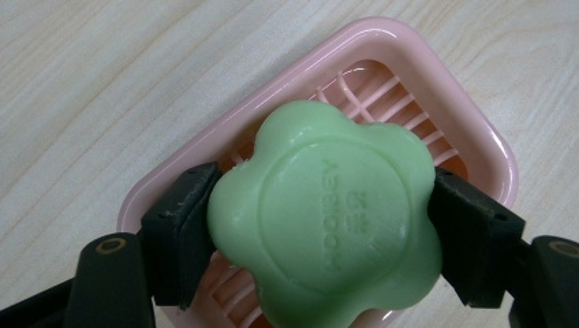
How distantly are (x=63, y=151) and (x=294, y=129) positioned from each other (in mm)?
107

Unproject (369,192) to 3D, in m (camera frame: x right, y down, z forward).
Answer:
(0.020, 0.007, 0.074)

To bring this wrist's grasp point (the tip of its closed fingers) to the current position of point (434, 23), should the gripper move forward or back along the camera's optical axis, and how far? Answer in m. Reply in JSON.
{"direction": "forward", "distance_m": 0.024}

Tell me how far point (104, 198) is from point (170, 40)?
0.239 feet

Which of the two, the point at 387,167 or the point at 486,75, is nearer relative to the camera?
the point at 387,167

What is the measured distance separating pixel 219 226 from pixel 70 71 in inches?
4.20

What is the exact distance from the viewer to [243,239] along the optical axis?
0.07 meters

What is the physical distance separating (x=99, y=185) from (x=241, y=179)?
83 millimetres

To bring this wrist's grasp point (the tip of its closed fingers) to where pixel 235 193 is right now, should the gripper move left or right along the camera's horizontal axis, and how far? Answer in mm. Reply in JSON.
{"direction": "left", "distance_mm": 23}

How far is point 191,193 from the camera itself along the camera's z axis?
7.4 centimetres

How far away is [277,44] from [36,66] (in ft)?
0.34

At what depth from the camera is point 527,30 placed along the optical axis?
14.0 cm

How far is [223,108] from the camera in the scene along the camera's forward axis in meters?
0.13

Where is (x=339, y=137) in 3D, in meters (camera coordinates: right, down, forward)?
(0.012, -0.007, 0.075)

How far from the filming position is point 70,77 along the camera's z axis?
0.409 feet

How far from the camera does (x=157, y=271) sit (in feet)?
0.22

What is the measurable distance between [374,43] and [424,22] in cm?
4.7

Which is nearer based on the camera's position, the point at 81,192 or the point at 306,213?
the point at 306,213

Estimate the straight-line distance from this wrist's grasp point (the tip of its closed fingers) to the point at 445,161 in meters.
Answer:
0.05

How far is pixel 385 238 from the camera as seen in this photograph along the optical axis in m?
0.07

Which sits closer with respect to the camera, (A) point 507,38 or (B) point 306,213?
(B) point 306,213

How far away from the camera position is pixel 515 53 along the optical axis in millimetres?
139

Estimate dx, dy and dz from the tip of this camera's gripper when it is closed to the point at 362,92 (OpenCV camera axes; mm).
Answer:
(20, -37, 9)

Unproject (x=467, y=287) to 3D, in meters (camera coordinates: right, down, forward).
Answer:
(0.044, 0.030, 0.072)

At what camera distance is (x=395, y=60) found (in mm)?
112
